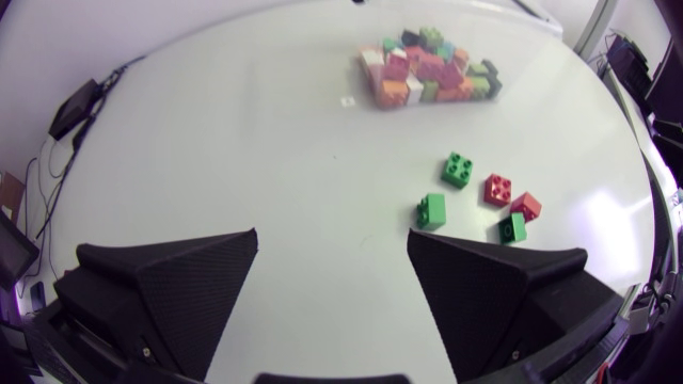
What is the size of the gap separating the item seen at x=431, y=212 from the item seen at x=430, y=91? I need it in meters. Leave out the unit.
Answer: 0.143
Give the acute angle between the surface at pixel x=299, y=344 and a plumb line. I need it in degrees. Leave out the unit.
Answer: 90
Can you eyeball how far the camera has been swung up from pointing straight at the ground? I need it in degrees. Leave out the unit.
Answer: 21
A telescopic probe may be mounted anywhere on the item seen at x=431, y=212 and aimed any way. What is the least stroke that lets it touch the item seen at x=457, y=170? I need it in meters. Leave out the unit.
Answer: 0.036
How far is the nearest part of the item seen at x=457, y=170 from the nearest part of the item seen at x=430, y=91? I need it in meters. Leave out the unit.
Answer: 0.089
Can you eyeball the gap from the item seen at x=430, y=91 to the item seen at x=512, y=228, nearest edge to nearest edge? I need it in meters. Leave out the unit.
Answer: 0.182
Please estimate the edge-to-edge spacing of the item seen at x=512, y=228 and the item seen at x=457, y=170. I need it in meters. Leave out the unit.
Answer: 0.066
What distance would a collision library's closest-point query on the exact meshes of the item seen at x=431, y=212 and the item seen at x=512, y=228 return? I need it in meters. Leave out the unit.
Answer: 0.085
